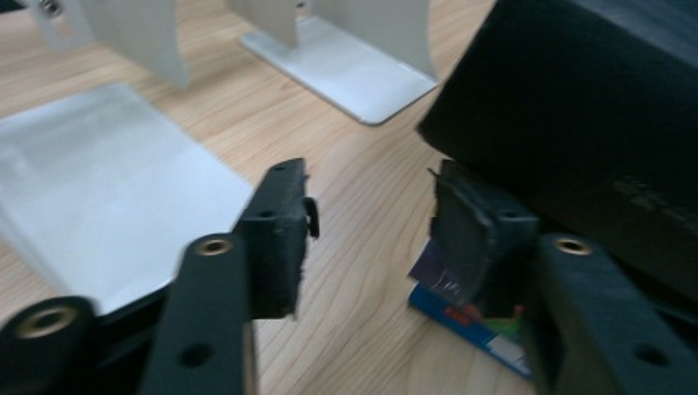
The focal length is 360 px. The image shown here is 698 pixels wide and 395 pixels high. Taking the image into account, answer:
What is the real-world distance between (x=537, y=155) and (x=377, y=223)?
0.108 metres

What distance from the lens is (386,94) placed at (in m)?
0.252

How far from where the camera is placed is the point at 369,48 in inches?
11.46

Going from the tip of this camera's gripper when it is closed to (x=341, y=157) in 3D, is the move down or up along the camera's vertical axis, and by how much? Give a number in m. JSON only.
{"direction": "up", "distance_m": 0.025}

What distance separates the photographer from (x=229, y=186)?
0.177 metres

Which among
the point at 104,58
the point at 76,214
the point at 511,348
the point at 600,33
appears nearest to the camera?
the point at 600,33

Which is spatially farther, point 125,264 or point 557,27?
point 125,264

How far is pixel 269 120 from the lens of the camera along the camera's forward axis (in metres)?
0.217

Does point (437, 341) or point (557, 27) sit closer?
point (557, 27)

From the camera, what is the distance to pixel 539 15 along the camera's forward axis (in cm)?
6.4

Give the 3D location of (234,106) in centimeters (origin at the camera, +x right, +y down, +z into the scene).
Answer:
(-7.1, -5.7, 22.1)

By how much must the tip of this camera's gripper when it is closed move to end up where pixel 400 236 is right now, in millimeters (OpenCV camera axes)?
(16, 17, 66)

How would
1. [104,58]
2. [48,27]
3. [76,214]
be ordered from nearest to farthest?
[76,214]
[48,27]
[104,58]

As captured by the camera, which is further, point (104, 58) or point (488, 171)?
point (104, 58)

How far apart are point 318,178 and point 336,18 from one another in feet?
0.579

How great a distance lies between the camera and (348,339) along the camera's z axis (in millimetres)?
140

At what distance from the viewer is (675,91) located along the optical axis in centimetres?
6.0

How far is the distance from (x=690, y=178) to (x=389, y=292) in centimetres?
11.1

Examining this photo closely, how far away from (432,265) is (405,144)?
0.131m

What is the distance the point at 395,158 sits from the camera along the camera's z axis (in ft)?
0.702

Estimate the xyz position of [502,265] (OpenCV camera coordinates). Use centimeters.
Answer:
(3.2, 1.4, 7.5)

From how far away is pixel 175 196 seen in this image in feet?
0.553

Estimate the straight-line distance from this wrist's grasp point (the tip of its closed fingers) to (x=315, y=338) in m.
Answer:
0.064

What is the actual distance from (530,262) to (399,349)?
0.273ft

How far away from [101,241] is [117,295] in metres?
0.028

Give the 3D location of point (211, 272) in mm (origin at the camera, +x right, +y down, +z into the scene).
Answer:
(-26, 14, 67)

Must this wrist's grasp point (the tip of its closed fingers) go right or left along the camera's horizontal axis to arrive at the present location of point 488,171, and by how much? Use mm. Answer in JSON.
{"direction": "right", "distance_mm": 24}
